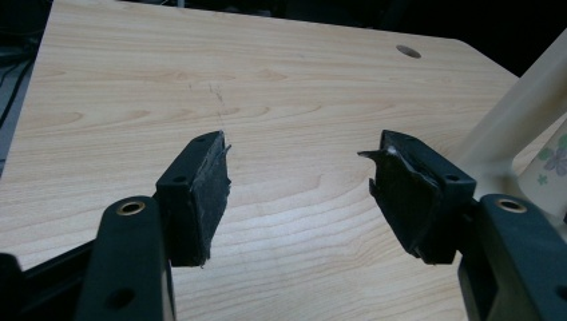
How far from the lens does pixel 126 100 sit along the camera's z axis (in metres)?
0.26

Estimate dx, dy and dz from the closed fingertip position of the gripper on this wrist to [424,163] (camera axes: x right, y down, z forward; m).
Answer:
(0.036, 0.006, -0.023)

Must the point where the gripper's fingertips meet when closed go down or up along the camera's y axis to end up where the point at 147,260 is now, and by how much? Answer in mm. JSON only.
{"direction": "down", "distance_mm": 24}

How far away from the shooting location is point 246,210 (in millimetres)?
215

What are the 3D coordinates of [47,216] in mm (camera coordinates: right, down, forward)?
(-145, 34, 177)

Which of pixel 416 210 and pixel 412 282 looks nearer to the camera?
pixel 416 210

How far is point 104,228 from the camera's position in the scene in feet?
0.21

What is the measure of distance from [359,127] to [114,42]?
11.44 inches

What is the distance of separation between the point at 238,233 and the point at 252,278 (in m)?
0.03

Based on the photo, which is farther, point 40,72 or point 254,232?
point 40,72

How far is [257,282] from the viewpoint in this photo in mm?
180

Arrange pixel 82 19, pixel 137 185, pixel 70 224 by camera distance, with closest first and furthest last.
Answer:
pixel 70 224
pixel 137 185
pixel 82 19

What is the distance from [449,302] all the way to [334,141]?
0.17 meters

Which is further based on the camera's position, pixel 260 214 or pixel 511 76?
pixel 511 76

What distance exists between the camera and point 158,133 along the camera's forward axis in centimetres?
24.6

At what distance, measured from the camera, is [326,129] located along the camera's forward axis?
309 millimetres

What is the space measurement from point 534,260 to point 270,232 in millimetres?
166

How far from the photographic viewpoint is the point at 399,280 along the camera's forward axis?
205mm

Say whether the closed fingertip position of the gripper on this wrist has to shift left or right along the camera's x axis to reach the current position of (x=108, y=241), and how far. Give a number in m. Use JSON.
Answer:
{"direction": "left", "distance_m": 0.042}

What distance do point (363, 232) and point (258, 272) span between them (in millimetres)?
90

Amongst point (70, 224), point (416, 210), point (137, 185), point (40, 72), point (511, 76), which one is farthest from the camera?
point (511, 76)

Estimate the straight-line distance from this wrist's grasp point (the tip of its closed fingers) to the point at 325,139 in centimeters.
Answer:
19.2

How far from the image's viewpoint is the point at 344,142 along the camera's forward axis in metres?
0.30

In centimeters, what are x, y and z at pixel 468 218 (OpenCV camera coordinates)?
(4.8, 1.5, 7.5)

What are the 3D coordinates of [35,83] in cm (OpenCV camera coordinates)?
(-21.6, -6.7, 25.0)

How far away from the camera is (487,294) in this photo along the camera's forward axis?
6.6 cm

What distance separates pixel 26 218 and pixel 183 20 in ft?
1.06
